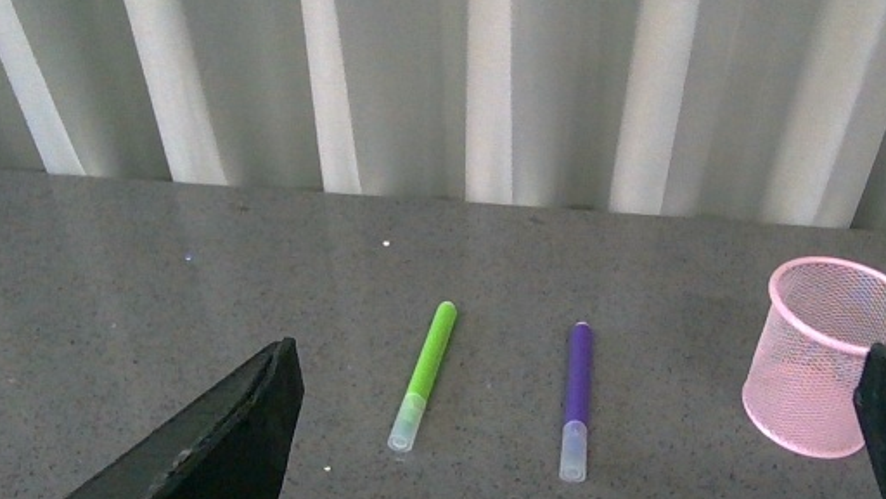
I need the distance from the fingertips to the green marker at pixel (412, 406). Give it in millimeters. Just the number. 362
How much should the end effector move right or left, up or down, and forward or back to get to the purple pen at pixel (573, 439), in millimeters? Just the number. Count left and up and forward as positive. (-31, -261, 229)
